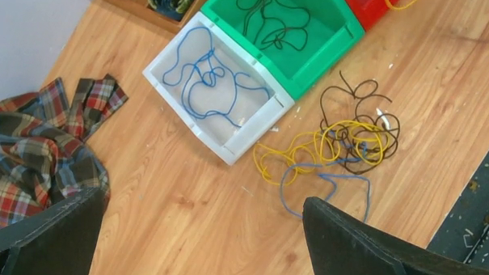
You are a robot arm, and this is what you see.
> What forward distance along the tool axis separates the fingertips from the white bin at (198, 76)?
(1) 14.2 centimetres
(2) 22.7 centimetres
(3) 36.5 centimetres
3
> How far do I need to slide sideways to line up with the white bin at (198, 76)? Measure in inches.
Left by 0.6 inches.
